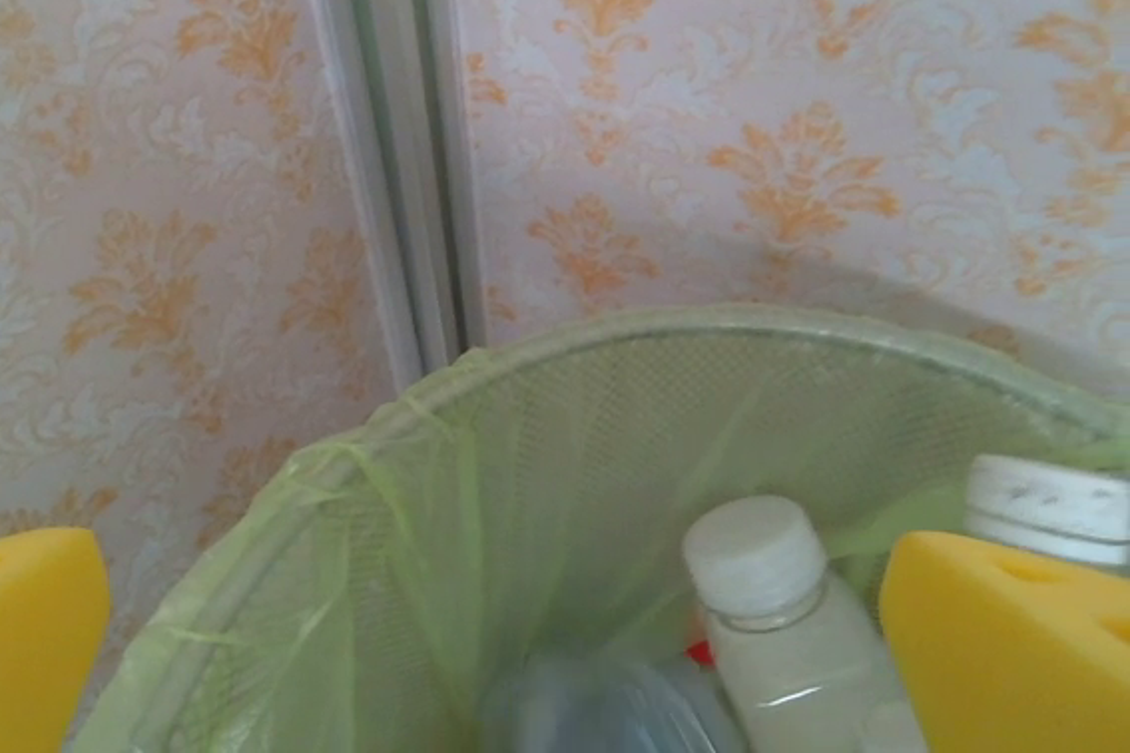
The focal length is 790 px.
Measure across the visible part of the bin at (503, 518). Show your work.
Actual span ≈ 22.4 cm
Edge pixels: (104, 694), (988, 350)
Span in the image = √((988 − 104)² + (694 − 350)²) = 949 px
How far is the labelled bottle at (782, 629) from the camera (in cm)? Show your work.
Actual span ≈ 4.7 cm
Edge pixels: (716, 661), (855, 596)
Span in the image = √((855 − 716)² + (661 − 596)²) = 153 px
Depth = focal length × actual span / span in the image = 790 × 4.7 / 153 = 24.3 cm
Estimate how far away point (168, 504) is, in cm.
28.6
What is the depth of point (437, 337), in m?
0.38
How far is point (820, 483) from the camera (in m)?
0.23
